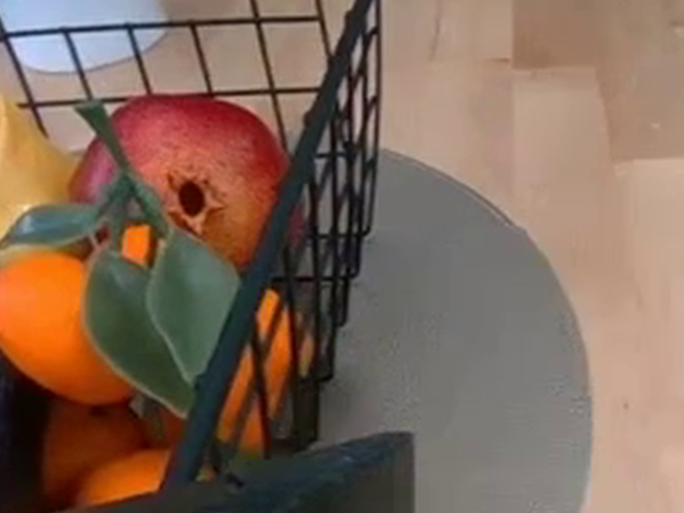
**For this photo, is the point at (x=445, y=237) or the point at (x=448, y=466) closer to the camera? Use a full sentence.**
Between the point at (x=445, y=237) and the point at (x=448, y=466), the one closer to the camera is the point at (x=448, y=466).

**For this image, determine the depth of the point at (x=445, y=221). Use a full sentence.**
Looking through the camera, the point at (x=445, y=221) is about 39.3 centimeters away.

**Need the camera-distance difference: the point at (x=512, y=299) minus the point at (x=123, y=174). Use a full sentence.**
Seen from the camera, the point at (x=512, y=299) lies further off than the point at (x=123, y=174) by about 7.7 centimeters.

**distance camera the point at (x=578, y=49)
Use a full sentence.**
The photo places the point at (x=578, y=49) at a depth of 49.8 centimeters.

